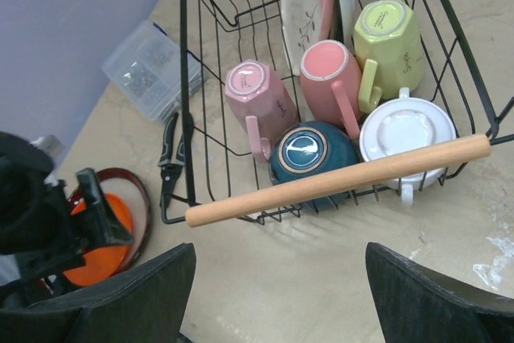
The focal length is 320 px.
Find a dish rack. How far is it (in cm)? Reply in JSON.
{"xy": [230, 20], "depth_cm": 62.7}
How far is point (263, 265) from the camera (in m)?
0.454
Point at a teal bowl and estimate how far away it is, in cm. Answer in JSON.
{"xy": [315, 150], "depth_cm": 38.1}
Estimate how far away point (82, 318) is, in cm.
6.5
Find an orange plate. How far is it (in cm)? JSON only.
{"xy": [103, 259], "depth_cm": 52.4}
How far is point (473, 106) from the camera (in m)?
0.430
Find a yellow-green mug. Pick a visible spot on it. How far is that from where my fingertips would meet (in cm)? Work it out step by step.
Where the fingertips would meet: pixel (278, 248), depth ≈ 14.6 cm
Yellow-green mug: pixel (387, 36), depth ≈ 35.0 cm
Ahead = object depth - fingertip depth = 35.0 - 14.6 = 20.4 cm
Right of the fingertips ≈ 11.6 cm
Down from the fingertips ≈ -18.0 cm
Straight-line distance = √(ahead² + right² + down²) = √(20.4² + 11.6² + (-18.0)²) = 29.6 cm
